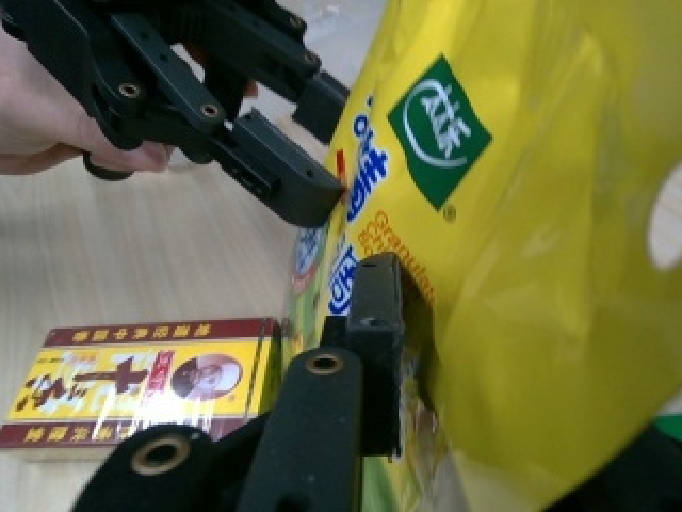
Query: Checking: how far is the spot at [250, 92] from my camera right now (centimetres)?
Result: approx. 21.0 centimetres
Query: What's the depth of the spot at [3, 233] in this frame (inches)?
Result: approx. 13.5 inches
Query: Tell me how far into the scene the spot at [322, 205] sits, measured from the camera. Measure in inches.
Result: approx. 5.9 inches
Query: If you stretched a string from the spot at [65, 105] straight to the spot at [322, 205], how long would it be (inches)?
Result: approx. 4.3 inches
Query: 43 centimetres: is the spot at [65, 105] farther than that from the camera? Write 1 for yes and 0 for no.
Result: 0
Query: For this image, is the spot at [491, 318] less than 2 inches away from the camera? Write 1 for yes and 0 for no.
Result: 0
